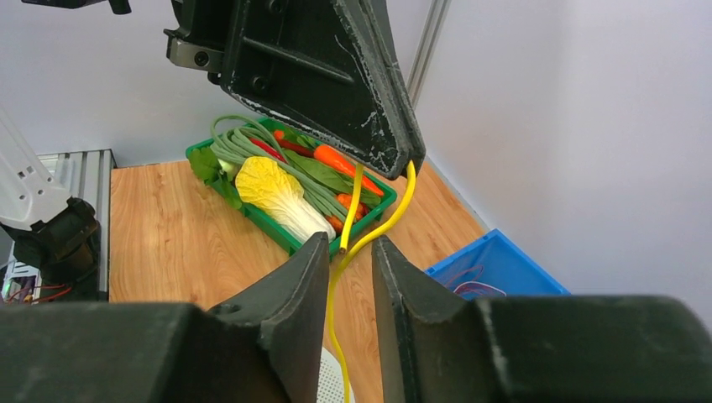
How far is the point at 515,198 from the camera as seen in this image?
0.73 metres

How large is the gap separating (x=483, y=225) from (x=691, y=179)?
374mm

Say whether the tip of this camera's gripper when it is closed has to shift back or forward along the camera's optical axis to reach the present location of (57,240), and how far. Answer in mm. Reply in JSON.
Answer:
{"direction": "forward", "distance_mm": 311}

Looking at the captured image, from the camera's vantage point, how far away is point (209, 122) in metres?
0.81

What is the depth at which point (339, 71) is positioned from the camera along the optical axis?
12.8cm

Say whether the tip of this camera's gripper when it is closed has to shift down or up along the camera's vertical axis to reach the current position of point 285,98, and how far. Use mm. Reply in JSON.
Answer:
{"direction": "up", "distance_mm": 60}

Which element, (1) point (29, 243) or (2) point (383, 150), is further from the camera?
(1) point (29, 243)

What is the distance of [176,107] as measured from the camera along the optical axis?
756 millimetres

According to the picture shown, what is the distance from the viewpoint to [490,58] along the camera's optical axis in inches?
28.93

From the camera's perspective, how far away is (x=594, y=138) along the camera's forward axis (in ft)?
1.89

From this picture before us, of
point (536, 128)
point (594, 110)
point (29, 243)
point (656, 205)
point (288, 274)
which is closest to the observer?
point (288, 274)

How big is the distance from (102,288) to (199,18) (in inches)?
21.99

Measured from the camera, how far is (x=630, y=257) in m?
0.55

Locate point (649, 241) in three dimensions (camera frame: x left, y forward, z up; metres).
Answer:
(-0.441, 0.529, -0.062)

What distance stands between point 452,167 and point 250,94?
79.7 cm

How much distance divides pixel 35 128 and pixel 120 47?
0.768 feet

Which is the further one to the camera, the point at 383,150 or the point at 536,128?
the point at 536,128

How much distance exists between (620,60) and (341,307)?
56.9 centimetres

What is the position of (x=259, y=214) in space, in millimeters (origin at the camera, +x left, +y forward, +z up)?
(162, 630, -26)

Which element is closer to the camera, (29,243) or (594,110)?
(29,243)

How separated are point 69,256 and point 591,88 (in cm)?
82.2

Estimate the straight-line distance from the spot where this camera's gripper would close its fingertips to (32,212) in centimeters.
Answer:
47.0

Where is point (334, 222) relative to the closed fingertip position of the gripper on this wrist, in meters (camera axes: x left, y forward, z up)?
(0.026, 0.510, -0.023)

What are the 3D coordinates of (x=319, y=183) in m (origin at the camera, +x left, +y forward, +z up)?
(0.065, 0.718, 0.032)

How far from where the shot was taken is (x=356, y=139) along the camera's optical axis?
129mm

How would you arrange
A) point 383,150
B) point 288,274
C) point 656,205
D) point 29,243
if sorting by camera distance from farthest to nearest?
1. point 656,205
2. point 29,243
3. point 383,150
4. point 288,274

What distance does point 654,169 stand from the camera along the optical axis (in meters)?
0.51
